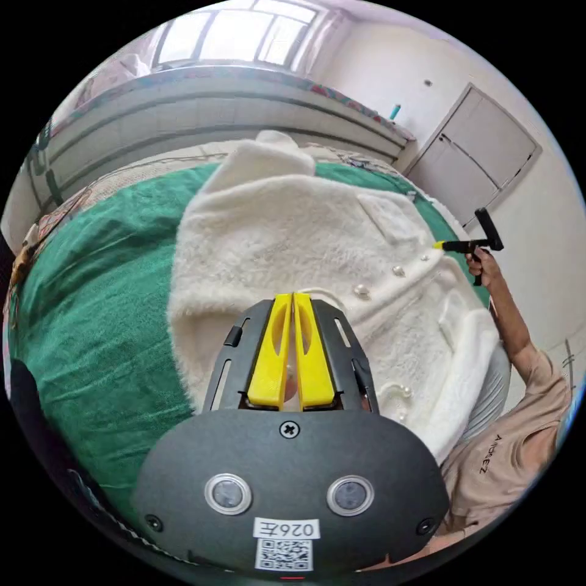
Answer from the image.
1. Pick the farther one: the spot at pixel column 158, row 332 or the spot at pixel column 333, row 164.
[A] the spot at pixel column 158, row 332
[B] the spot at pixel column 333, row 164
B
2. Depth to the spot at pixel column 223, row 243, please.
[A] 185 millimeters
[B] 384 millimeters
A
3. What's the distance to the spot at pixel column 283, row 210 from the camera position?
[A] 130 millimeters
[B] 73 millimeters
[C] 232 millimeters
[D] 41 millimeters
C
4. Let me check the distance from the spot at pixel column 333, row 164 to the spot at pixel column 265, row 394.
[A] 437 millimeters
[B] 615 millimeters
[C] 867 millimeters
B
5. Depth to the spot at pixel column 331, row 154, please.
[A] 525 millimeters
[B] 262 millimeters
[C] 1050 millimeters
A
6. Distance to the spot at pixel column 149, row 307 exceeds distance to the spot at pixel column 265, row 394 by how much?
[A] 50 millimeters
[B] 91 millimeters
B
